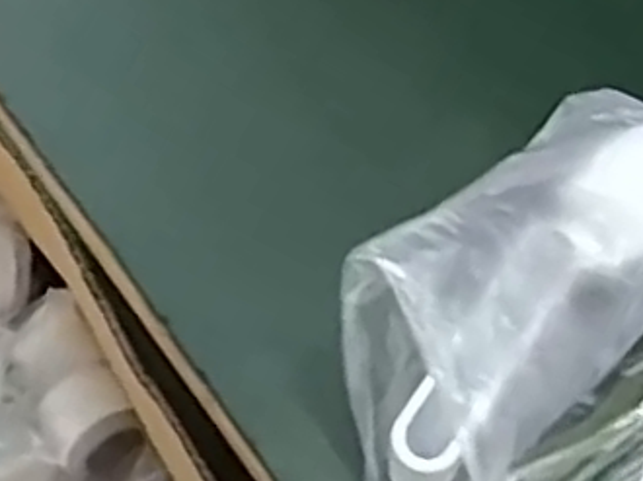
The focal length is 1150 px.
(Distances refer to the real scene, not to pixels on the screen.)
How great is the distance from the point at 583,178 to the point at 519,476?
106mm

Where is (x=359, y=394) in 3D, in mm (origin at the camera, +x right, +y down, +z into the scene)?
(12, 50, 377)

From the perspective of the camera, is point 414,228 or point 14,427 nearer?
point 414,228

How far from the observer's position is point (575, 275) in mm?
391

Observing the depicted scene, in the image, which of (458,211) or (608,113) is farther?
(608,113)

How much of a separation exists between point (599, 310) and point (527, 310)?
25 mm

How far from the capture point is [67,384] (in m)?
0.687

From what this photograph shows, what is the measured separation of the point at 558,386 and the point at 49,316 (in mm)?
390

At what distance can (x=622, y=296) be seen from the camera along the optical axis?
1.289ft

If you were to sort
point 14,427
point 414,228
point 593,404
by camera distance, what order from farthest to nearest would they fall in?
point 14,427, point 593,404, point 414,228

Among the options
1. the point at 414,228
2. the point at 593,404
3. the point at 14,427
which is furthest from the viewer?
the point at 14,427

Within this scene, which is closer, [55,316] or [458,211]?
[458,211]

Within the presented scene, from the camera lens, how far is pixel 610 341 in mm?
396

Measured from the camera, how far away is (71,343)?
697 millimetres

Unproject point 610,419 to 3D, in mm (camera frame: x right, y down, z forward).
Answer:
(103, 64, 420)

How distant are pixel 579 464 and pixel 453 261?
105 mm

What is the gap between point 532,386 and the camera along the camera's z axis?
392mm

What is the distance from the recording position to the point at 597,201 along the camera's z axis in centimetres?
39.4

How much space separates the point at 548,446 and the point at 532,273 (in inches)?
2.66

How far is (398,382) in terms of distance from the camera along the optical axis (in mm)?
389

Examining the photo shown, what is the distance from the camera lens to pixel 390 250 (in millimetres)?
355

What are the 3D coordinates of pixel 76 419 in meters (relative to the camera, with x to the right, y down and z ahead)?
(-0.143, 0.105, 0.677)

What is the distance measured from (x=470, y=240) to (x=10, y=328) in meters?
0.432
